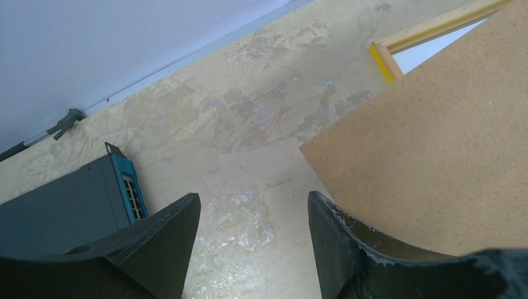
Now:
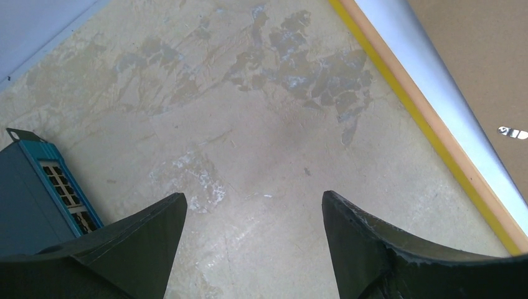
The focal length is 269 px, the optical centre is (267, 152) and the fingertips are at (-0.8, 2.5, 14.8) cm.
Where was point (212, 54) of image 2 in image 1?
[284, 112]
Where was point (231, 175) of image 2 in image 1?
[283, 221]
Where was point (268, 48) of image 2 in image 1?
[332, 116]
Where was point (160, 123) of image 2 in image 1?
[227, 161]
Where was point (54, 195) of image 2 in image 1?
[129, 207]
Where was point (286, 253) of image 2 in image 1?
out of view
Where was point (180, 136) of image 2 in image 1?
[243, 176]
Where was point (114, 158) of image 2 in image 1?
[180, 184]
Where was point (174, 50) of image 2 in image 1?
[252, 103]
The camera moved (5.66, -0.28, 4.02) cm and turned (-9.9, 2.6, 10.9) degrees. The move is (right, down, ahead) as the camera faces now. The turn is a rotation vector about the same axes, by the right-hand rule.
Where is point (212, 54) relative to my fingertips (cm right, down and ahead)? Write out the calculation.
Same point in image 1: (284, 112)
Lens distortion: small
With the camera's turn undone = (284, 112) rotated by (9.9, -2.6, -10.9) degrees = (260, 62)
Parallax in x = 260 - 212 = 48 px
Pixels from centre = 260 - 267 = -7 px
Depth = (focal length × move right - pixels from centre × move ahead) / parallax = (269 × 5.66 - (-7) × 4.02) / 48 = (1522.54 - (-28.14)) / 48 = 1550.68 / 48 = 32.3 cm
Right of the camera = (x - centre x) × depth / focal length = (212 - 267) × 32.3 / 269 = -6.6 cm
Down from the camera = (y - centre y) × depth / focal length = (54 - 152) × 32.3 / 269 = -11.8 cm
From the fingertips = (right, down, depth) - fingertips = (-6.6, -11.8, 32.3) - (-0.8, 2.5, 14.8) = (-5.8, -14.3, 17.5) cm
Between the fingers? no
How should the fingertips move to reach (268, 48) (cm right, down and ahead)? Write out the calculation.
Same point in image 1: (332, 116)
Lens distortion: small
With the camera's turn undone = (332, 116) rotated by (9.9, -2.6, -10.9) degrees = (309, 57)
Parallax in x = 309 - 268 = 41 px
Pixels from centre = 309 - 267 = 42 px
Depth = (focal length × move right - pixels from centre × move ahead) / parallax = (269 × 5.66 - 42 × 4.02) / 41 = (1522.54 - 168.84) / 41 = 1353.7 / 41 = 33.0 cm
Right of the camera = (x - centre x) × depth / focal length = (268 - 267) × 33.0 / 269 = 0.1 cm
Down from the camera = (y - centre y) × depth / focal length = (48 - 152) × 33.0 / 269 = -12.8 cm
From the fingertips = (right, down, depth) - fingertips = (0.1, -12.8, 33.0) - (-0.8, 2.5, 14.8) = (0.9, -15.3, 18.2) cm
Between the fingers? no
